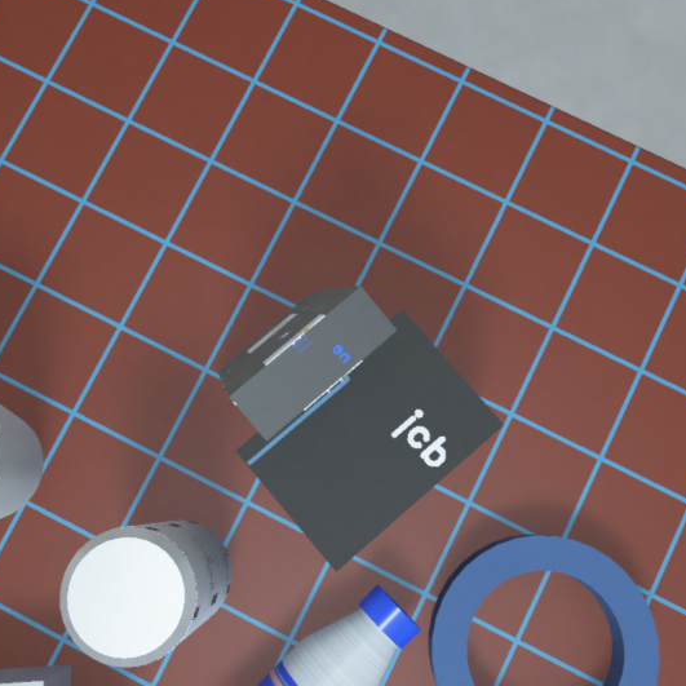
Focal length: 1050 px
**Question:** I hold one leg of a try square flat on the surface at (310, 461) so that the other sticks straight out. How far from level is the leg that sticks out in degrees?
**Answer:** 90

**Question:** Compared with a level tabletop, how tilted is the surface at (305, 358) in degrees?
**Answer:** 13

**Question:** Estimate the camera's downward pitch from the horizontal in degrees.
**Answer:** 82

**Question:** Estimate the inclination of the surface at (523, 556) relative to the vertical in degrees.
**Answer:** 90

